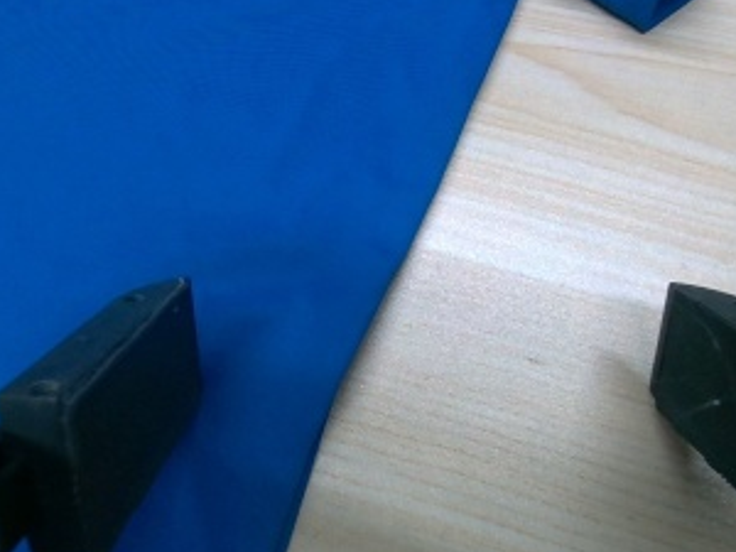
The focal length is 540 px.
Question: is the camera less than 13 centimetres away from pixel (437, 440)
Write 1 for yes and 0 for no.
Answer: 1

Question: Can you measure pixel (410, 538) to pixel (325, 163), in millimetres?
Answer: Estimated: 82 millimetres.

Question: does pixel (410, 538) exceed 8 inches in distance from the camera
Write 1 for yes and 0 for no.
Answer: 0

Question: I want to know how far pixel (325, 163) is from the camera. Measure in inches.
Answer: Estimated at 5.0 inches.

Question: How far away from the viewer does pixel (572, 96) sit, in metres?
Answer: Pixel (572, 96) sits about 0.137 metres away.

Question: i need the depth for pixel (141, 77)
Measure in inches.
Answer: I'd estimate 5.6 inches.

